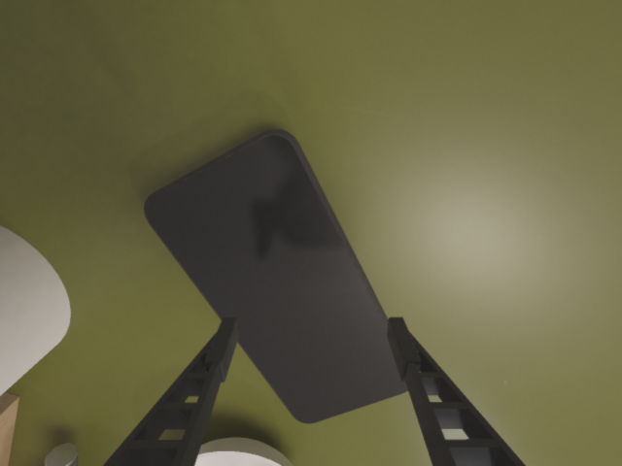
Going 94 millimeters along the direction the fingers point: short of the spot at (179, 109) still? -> No.
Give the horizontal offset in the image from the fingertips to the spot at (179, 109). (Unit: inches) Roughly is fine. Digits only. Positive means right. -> -2
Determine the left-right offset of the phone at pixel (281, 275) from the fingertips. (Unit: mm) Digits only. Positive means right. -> -15
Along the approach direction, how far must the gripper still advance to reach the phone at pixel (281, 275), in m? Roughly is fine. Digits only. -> 0.03
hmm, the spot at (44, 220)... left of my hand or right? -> left
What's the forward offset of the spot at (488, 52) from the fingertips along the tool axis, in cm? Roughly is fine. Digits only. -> 4
